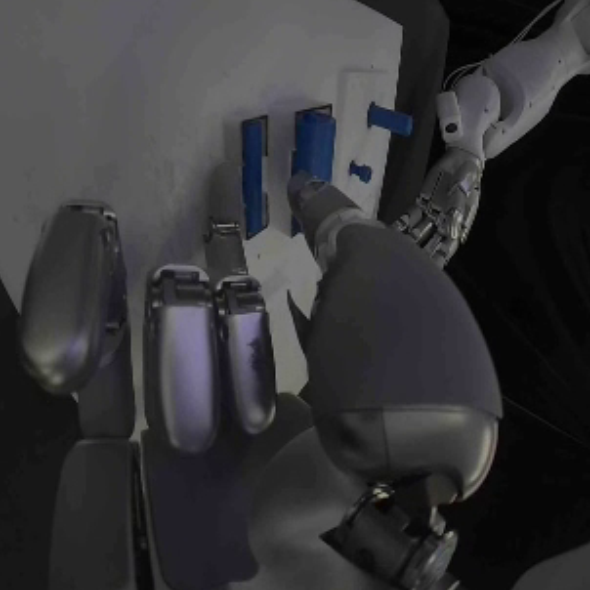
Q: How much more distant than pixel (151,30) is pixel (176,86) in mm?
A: 20 millimeters
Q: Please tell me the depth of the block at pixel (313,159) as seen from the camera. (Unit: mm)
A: 144 millimeters
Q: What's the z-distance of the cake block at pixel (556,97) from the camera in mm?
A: I'd need a view that shows the cake block, and this one doesn't.
